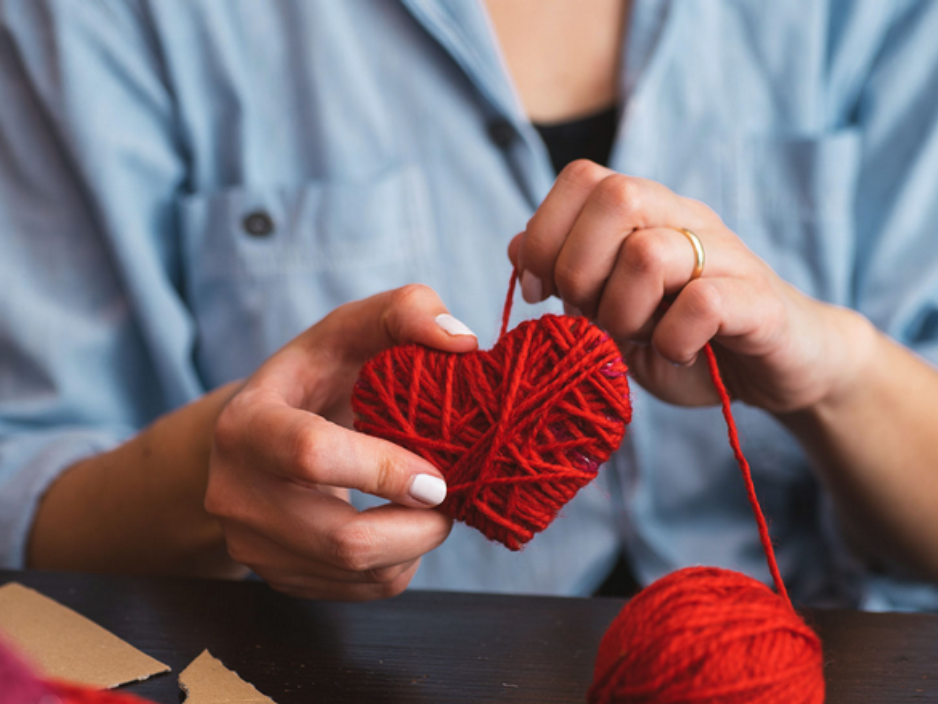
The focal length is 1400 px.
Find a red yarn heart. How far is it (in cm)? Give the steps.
Location: (503, 420)
Opposite edges: (355, 423), (632, 413)
Apparent size = sqrt((632 - 355)**2 + (423 - 413)**2) = 277 px
Physical size ~ 9.0 cm
Distance = focal length * physical size / apparent size = 1400 * 9.0 / 277 = 45.5 cm
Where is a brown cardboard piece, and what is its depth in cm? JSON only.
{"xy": [65, 640], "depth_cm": 47.8}
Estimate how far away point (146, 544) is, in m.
0.608
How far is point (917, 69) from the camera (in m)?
0.695
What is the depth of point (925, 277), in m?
0.684
